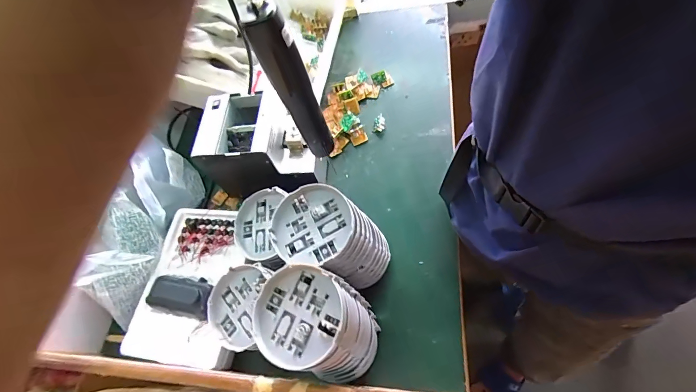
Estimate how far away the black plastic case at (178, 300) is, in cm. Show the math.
Edges: (145, 299), (206, 316)
Real size ≈ 9.9 cm
Size in the image = √((206 − 145)² + (316 − 299)²) = 63 px
Focal length ≈ 350 px
Distance from the camera = focal length × real size ÷ size in the image = 350 × 9.9 ÷ 63 = 55.0 cm
